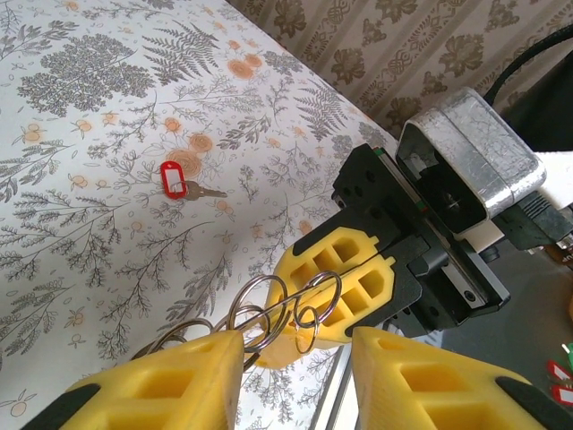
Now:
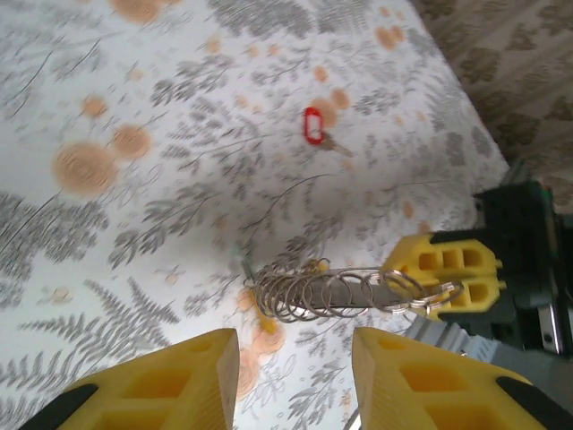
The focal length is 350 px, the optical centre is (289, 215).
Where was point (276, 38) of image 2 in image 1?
[111, 105]
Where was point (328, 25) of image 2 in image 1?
[171, 75]
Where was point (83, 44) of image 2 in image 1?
out of view
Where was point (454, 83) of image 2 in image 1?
[327, 89]
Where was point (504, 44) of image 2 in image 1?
[360, 40]
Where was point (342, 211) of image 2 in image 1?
[228, 256]
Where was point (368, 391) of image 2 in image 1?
on the gripper
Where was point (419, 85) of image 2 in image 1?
[289, 102]
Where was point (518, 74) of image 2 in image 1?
[383, 63]
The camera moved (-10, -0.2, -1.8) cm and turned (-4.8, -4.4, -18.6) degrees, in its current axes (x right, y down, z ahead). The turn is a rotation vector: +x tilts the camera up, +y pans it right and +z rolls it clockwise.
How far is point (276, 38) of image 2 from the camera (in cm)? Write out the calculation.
In image 1: (111, 105)
Lens distortion: small
With the camera's turn undone = (111, 105) rotated by (4.8, 4.4, 18.6) degrees = (186, 29)
Disparity in x = 186 - 276 = -90 px
Pixels from centre = 186 - 289 = -103 px
Depth = (focal length * move right - pixels from centre * move ahead) / disparity = (350 * (-10) - (-103) * (-1.8)) / (-90) = (-3500 - 185.4) / (-90) = -3685.4 / (-90) = 40.9 cm
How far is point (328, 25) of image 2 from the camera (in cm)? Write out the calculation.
In image 1: (171, 75)
Lens distortion: small
With the camera's turn undone = (171, 75) rotated by (4.8, 4.4, 18.6) degrees = (252, 16)
Disparity in x = 252 - 328 = -76 px
Pixels from centre = 252 - 289 = -37 px
Depth = (focal length * move right - pixels from centre * move ahead) / disparity = (350 * (-10) - (-37) * (-1.8)) / (-76) = (-3500 - 66.6) / (-76) = -3566.6 / (-76) = 46.9 cm
